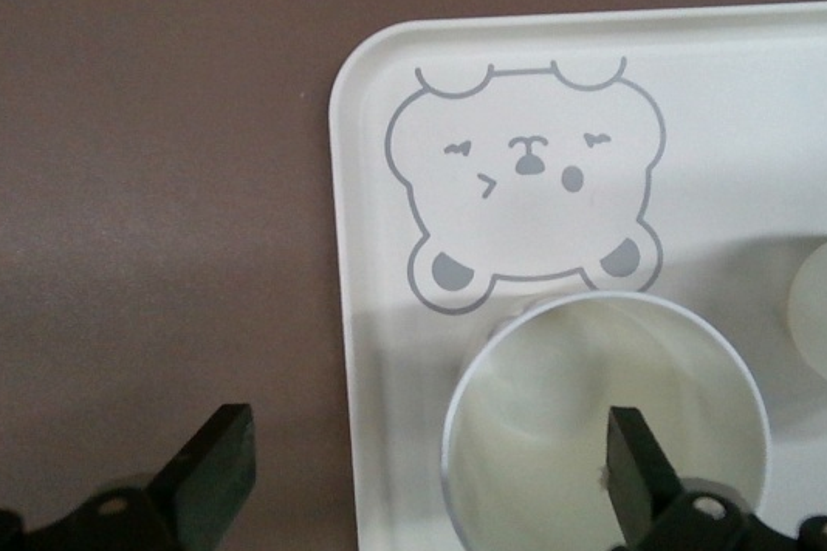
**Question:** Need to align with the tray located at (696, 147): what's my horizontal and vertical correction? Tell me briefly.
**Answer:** 96 mm right and 81 mm up in the gripper frame.

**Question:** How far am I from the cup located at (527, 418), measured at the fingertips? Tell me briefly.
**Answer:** 62 mm, roughly.

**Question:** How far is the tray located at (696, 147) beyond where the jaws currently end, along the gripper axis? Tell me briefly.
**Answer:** Something like 68 mm.

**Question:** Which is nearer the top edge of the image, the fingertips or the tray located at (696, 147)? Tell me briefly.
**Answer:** The tray located at (696, 147) is nearer the top of the image than the fingertips.

